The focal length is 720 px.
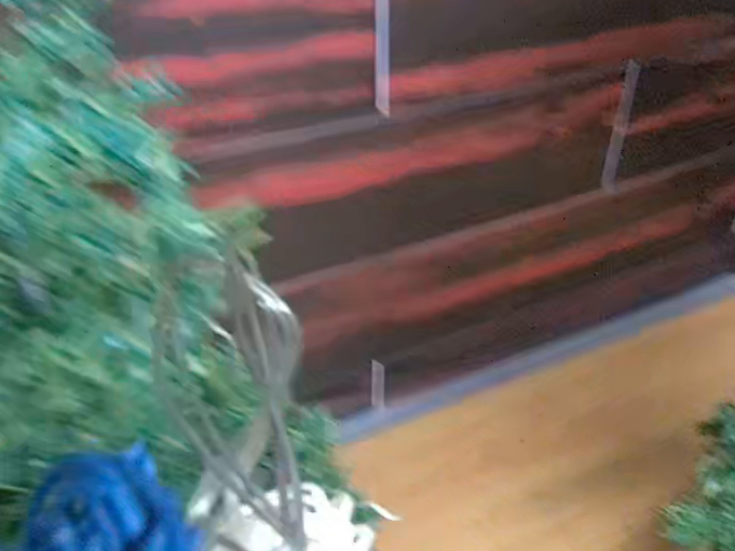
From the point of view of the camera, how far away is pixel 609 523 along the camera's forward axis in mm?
558

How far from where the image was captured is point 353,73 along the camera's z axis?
476mm

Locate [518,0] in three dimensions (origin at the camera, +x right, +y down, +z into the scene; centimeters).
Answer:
(10.6, -17.3, 50.5)

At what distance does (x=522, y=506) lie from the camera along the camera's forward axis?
0.574m

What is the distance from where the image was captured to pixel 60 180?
0.204 m

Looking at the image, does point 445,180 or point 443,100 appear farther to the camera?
point 445,180

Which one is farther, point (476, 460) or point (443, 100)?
point (476, 460)

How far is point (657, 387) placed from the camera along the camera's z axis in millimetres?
676

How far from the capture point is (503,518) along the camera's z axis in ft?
1.859

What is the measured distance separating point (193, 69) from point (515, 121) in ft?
0.820

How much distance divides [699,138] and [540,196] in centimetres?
18.9

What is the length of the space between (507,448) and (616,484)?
0.097m

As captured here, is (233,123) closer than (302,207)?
Yes

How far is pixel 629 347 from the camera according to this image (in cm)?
72.0

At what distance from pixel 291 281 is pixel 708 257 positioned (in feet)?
1.656

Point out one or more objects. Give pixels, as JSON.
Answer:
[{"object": "slim green tree", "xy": [1, 221]}]

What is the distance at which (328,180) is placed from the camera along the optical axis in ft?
1.683

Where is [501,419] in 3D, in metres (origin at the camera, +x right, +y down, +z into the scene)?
(0.126, 0.126, 0.651)
